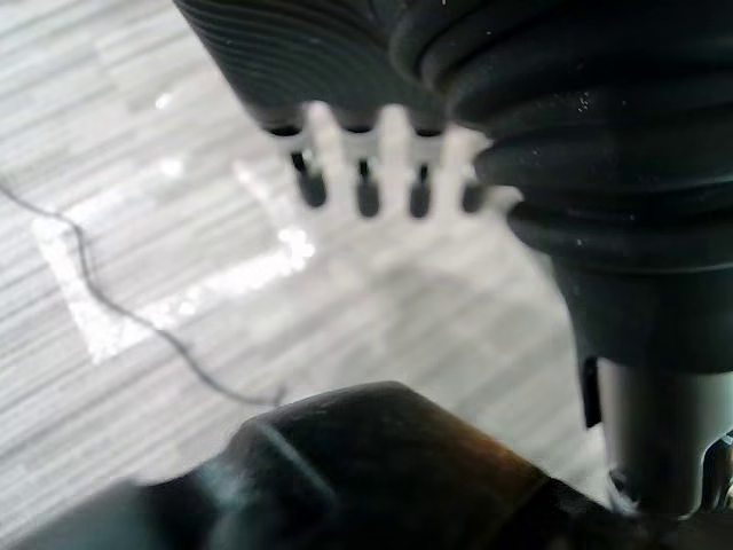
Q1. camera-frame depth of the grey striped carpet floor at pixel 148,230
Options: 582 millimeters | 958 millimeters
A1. 582 millimeters

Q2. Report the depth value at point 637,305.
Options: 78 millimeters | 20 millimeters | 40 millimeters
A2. 78 millimeters

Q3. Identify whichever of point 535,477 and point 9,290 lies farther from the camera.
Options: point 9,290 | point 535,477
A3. point 9,290

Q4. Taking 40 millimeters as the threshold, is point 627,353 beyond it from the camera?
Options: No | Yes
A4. Yes

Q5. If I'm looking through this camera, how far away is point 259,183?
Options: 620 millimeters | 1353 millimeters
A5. 620 millimeters

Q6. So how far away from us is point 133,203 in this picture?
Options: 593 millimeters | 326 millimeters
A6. 593 millimeters

